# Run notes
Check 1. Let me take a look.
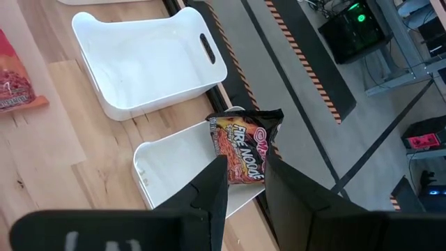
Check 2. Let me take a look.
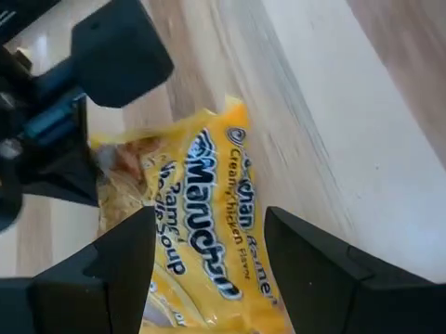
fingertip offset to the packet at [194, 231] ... left: 0.006 m; down: 0.032 m; forward: 0.042 m
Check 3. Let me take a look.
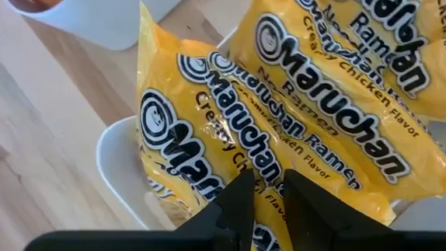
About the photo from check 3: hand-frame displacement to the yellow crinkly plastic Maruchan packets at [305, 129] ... right: 0.016 m; up: 0.020 m; forward: 0.010 m
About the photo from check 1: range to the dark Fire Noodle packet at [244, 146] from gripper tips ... 0.218 m
